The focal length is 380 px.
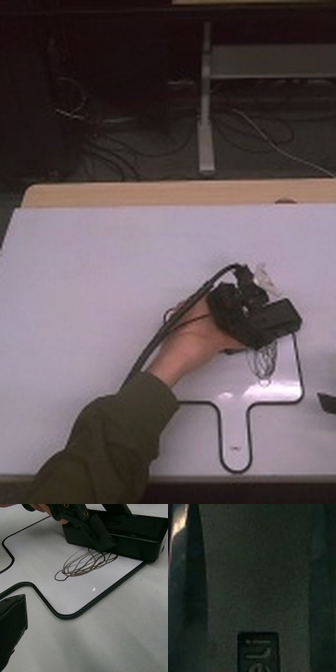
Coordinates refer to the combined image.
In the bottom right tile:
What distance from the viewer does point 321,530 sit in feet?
0.310

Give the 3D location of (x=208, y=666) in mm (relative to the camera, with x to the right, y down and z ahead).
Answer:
(-9, 17, 79)

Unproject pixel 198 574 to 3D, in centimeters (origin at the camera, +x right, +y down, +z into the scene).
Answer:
(-1.3, -0.3, 8.7)

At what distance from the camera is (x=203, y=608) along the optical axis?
0.084 m

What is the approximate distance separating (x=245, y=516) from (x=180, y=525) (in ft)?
0.052

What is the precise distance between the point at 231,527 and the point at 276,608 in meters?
0.023

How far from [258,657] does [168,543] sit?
0.115 ft

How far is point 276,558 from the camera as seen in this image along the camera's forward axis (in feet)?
0.296

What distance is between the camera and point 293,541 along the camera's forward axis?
0.092 meters

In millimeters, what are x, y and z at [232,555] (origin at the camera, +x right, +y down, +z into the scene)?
(-5, -8, 89)

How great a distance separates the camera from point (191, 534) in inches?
3.58

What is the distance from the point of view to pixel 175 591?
85 mm

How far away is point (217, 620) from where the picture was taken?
3.27 inches

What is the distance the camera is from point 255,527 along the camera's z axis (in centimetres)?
9.3

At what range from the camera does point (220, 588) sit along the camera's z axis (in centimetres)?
8.6
